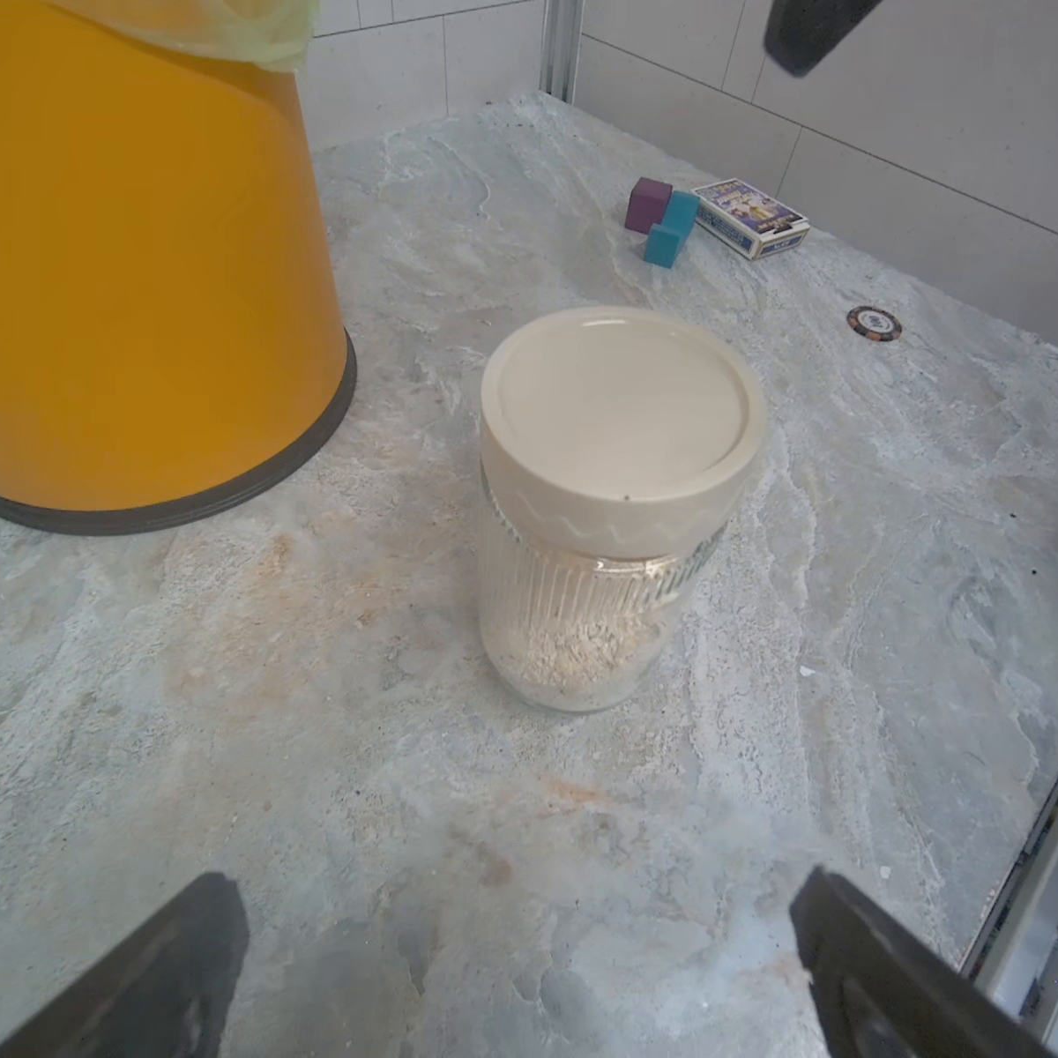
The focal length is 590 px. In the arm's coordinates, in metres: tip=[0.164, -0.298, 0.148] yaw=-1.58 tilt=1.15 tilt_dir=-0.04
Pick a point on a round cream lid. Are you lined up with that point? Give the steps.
Round cream lid: at (618, 404)
Where the gripper would land if it went straight down: (495, 981)
Offset right in the image: about 0.026 m
Offset up in the image: about 0.113 m
Image right, in the arm's axes = (cos(yaw), sin(yaw)) = (cos(-1.58), sin(-1.58)) = (-0.009, -1.000)
Image up, in the arm's axes = (-sin(yaw), cos(yaw)) = (1.000, -0.009)
Move = offset right * image right + offset up * image up = 0.026 * (-0.009, -1.000) + 0.113 * (1.000, -0.009) = (0.113, -0.027) m
Goal = tip + move = (0.164, -0.298) + (0.113, -0.027) = (0.277, -0.325) m
Length of the move = sqrt(0.113^2 + (-0.027)^2) = 0.116 m
Lined up (within 0.02 m)? 0.116 >= 0.02, so no
